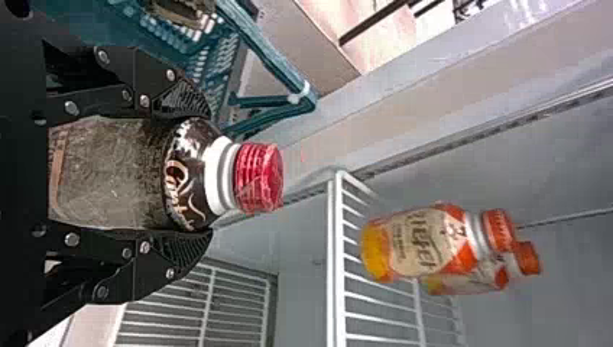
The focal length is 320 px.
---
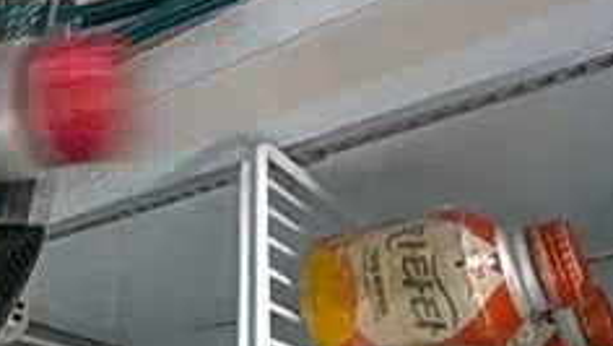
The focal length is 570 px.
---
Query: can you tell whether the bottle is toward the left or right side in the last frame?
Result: right
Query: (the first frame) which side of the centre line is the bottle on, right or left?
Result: right
